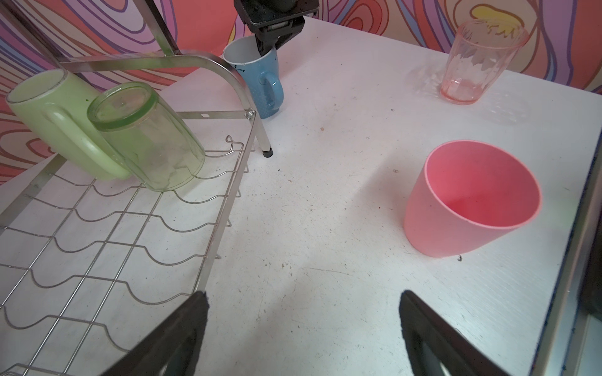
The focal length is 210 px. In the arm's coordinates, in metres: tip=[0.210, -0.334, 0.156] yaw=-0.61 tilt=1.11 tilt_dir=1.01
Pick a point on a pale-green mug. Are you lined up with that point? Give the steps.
Pale-green mug: pixel (62, 120)
Where the gripper would land if lowered straight down: (315, 332)
Offset right in the image ≈ -0.241 m
Offset up in the image ≈ 0.162 m
Image right, in the arm's axes = (cos(yaw), sin(yaw)) = (cos(-0.61), sin(-0.61)) = (0.820, -0.573)
Image up, in the arm's axes = (-sin(yaw), cos(yaw)) = (0.573, 0.820)
Move = offset right * image right + offset up * image up = -0.241 * (0.820, -0.573) + 0.162 * (0.573, 0.820) = (-0.105, 0.271) m
Target = tip + move = (0.210, -0.334) + (-0.105, 0.271) = (0.105, -0.063) m
Distance to move = sqrt((-0.105)^2 + 0.271^2) = 0.291 m
Lined up (within 0.02 m)? 0.291 >= 0.02, so no
